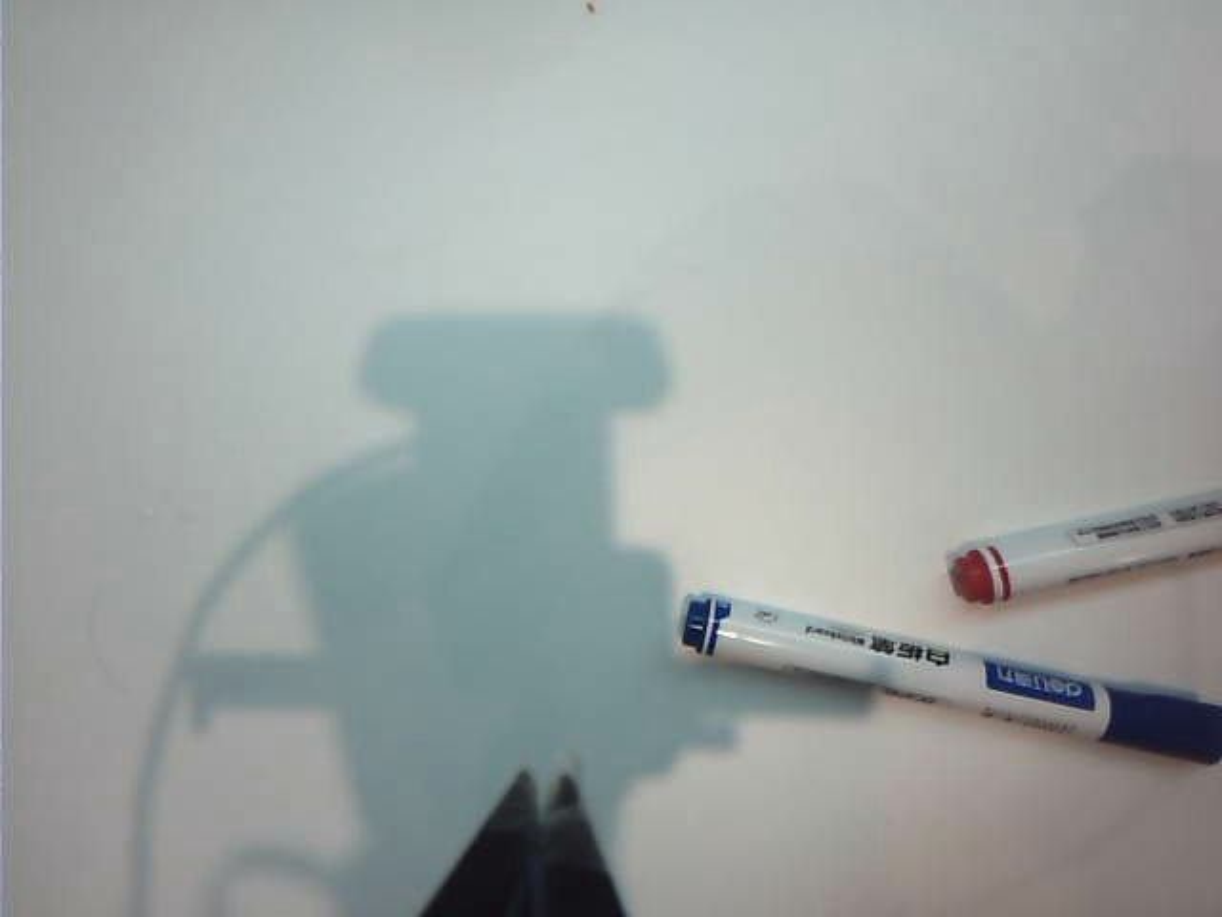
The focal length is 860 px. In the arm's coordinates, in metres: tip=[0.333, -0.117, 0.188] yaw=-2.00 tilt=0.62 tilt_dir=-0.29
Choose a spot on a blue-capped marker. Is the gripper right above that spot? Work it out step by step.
Blue-capped marker: at (728, 629)
Going straight down, the gripper lands at: (646, 654)
Offset right in the image ≈ 0.023 m
Offset up in the image ≈ 0.008 m
Image right, in the arm's axes = (cos(yaw), sin(yaw)) = (cos(-2.00), sin(-2.00)) = (-0.416, -0.909)
Image up, in the arm's axes = (-sin(yaw), cos(yaw)) = (0.909, -0.416)
Move = offset right × image right + offset up × image up = 0.023 × (-0.416, -0.909) + 0.008 × (0.909, -0.416) = (-0.002, -0.024) m
Target = tip + move = (0.333, -0.117) + (-0.002, -0.024) = (0.331, -0.141) m
Length of the move = √((-0.002)² + (-0.024)²) = 0.024 m
Lined up (within 0.02 m)? 0.024 ≥ 0.02, so no
